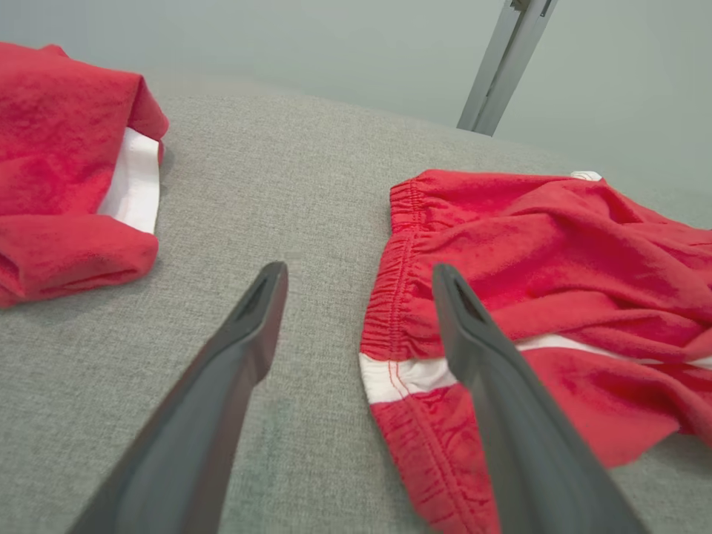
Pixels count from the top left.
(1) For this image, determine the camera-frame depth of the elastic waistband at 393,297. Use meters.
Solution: Looks like 0.172 meters.
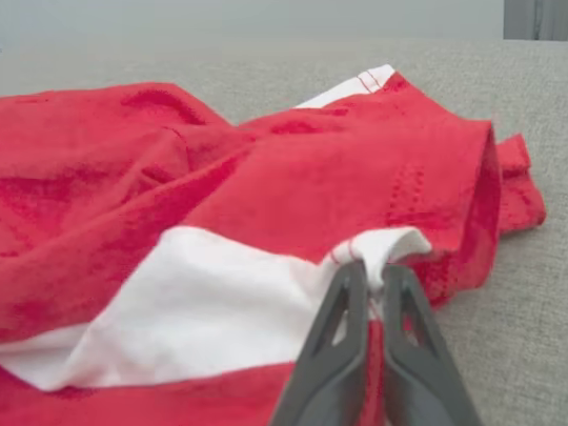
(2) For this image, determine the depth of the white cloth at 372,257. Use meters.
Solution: Looks like 0.102 meters.
